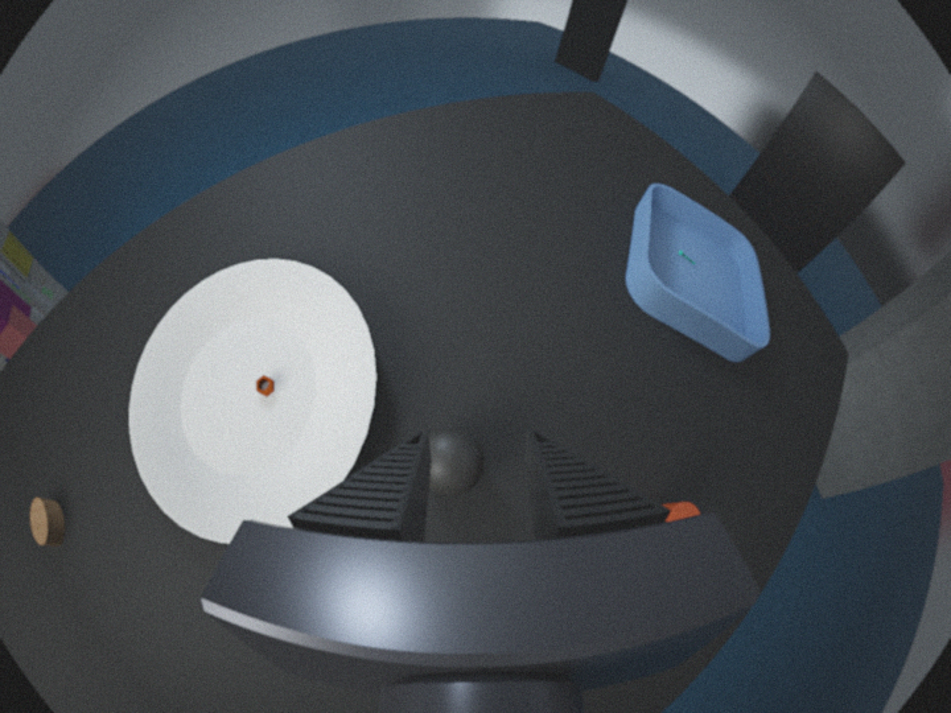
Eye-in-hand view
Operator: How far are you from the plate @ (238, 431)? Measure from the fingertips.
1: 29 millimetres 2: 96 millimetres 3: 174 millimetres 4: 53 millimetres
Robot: 3
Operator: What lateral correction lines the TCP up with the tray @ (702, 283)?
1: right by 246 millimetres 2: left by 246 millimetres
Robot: 1
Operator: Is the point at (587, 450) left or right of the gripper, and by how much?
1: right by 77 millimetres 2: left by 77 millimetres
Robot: 1
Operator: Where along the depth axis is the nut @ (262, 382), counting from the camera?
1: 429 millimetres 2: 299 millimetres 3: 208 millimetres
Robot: 3
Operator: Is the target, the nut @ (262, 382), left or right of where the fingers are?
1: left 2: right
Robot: 1
